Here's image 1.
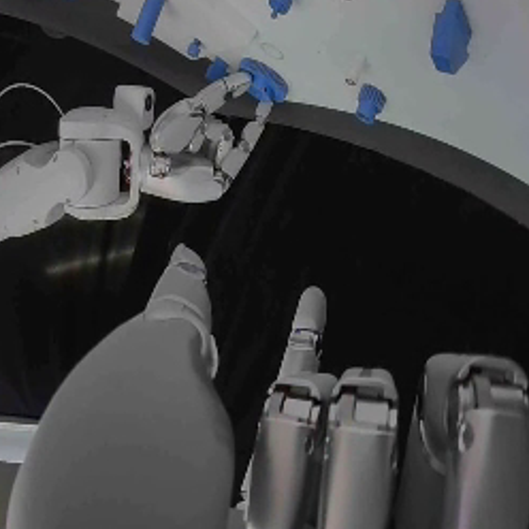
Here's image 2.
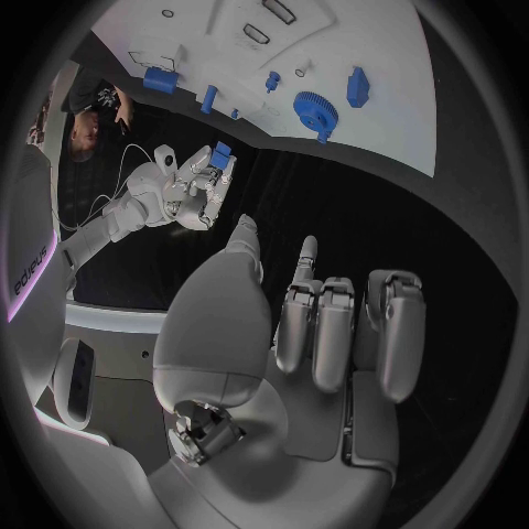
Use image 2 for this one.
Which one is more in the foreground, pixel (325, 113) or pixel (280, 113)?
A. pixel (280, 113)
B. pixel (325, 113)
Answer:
B
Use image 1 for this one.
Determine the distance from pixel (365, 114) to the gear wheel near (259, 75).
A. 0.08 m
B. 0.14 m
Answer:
B
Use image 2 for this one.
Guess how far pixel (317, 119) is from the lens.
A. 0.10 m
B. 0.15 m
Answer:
B
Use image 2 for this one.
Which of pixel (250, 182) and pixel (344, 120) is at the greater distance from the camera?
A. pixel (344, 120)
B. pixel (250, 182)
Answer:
B
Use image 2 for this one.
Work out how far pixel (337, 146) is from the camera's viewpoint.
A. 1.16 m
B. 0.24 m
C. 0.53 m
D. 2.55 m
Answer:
B
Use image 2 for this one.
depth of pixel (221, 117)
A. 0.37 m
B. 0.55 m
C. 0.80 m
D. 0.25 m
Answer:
A
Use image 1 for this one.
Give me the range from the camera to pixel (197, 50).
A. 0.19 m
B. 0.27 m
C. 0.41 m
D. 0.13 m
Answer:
B
